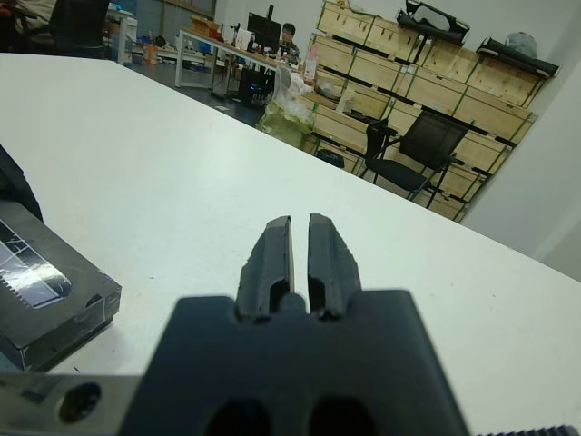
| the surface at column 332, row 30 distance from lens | 2.6 meters |
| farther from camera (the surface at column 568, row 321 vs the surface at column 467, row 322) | the surface at column 568, row 321 |
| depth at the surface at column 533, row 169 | 2.1 meters |
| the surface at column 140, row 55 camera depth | 3.8 meters |
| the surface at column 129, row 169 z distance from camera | 0.3 meters |
